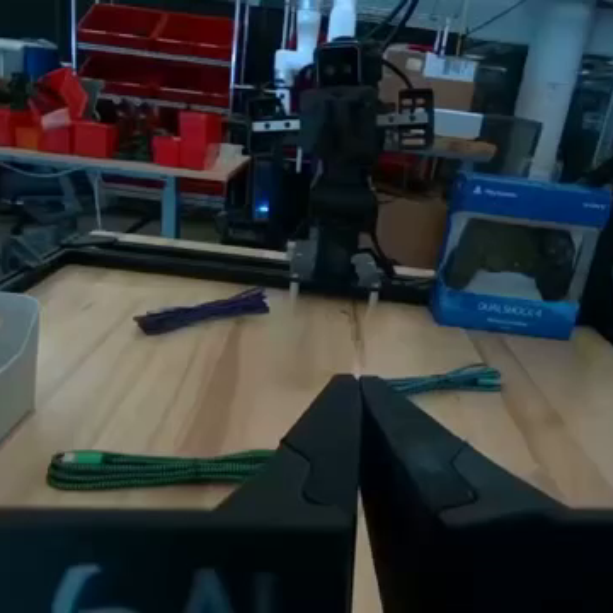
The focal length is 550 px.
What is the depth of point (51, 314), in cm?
59.4
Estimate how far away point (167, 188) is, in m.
2.52
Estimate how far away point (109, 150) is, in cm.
236.8
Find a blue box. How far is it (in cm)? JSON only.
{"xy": [527, 223], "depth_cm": 67.2}
